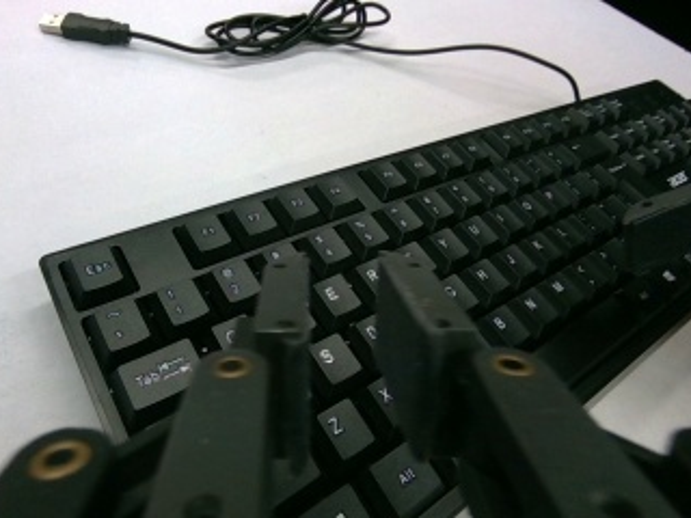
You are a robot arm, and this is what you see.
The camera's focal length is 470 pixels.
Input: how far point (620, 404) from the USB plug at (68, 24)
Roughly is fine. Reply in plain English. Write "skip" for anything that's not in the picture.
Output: The Euclidean distance from point (620, 404) to the USB plug at (68, 24) measures 32 centimetres.
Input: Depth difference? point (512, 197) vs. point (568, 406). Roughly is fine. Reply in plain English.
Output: With point (568, 406) set to zero depth, point (512, 197) sits at 17 centimetres.
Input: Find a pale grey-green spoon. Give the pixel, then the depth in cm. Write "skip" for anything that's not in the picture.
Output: skip
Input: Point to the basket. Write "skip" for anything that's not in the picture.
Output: skip
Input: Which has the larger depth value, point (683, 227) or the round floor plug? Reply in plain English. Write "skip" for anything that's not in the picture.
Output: skip
